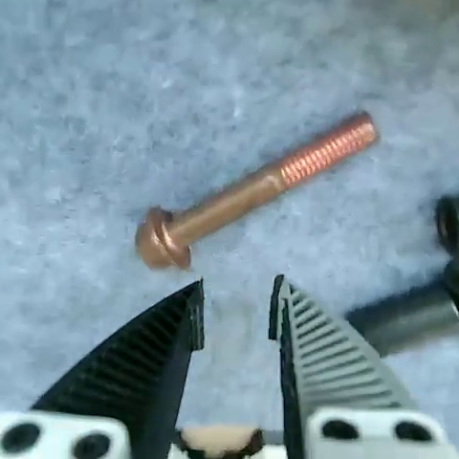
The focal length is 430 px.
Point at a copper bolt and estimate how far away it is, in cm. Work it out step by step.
Location: (251, 191)
Endpoints: (137, 252), (373, 143)
Size in the image = √((373 - 137)² + (252 - 143)²) = 260 px
Real size ≈ 7.4 cm
Depth = focal length · real size / size in the image = 430 · 7.4 / 260 = 12.2 cm
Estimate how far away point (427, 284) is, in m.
0.142
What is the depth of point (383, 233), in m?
0.131
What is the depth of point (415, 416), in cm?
7.6
